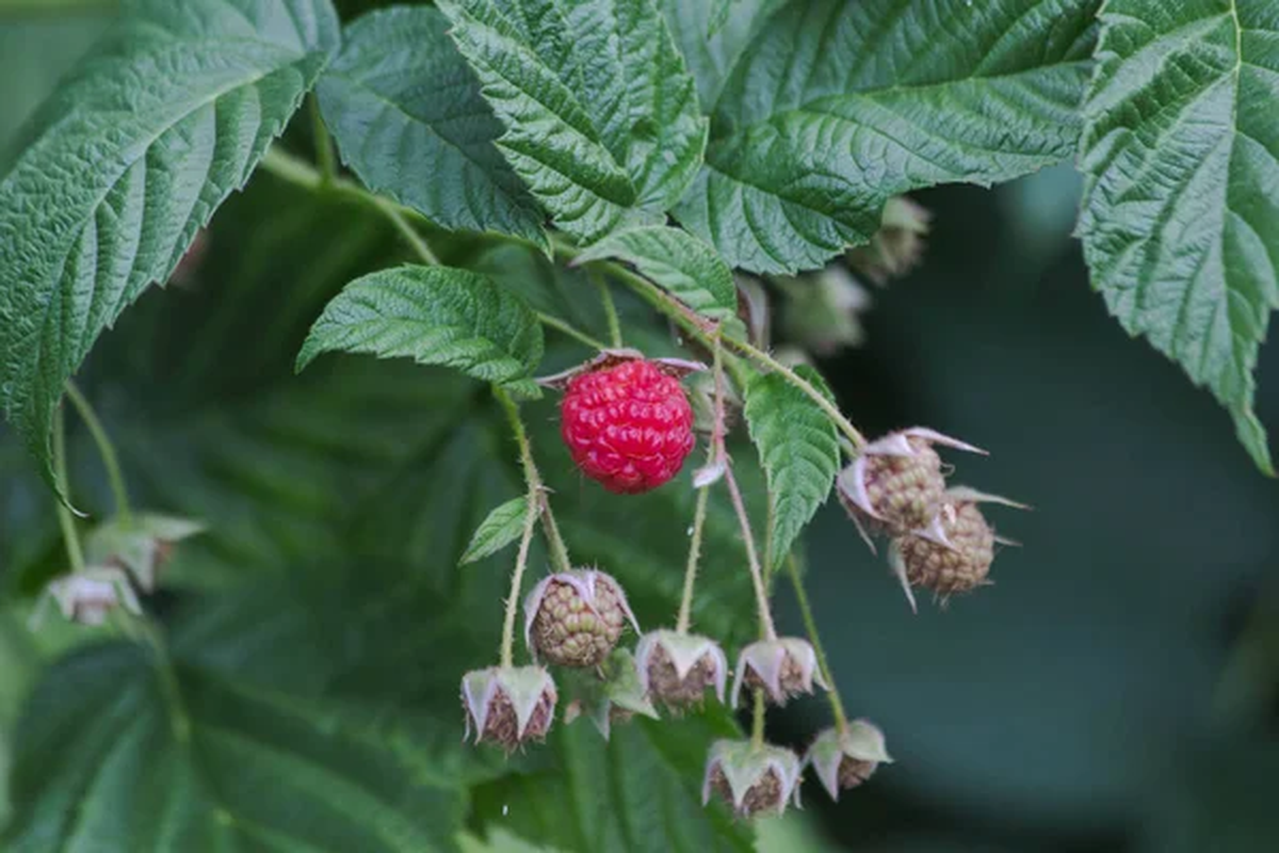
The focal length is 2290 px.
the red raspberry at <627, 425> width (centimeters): 1.6
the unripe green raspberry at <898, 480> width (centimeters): 1.2
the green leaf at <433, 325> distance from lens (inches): 11.4
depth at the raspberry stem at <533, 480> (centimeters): 29.1
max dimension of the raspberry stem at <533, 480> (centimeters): 2.5
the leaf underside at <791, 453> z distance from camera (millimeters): 282
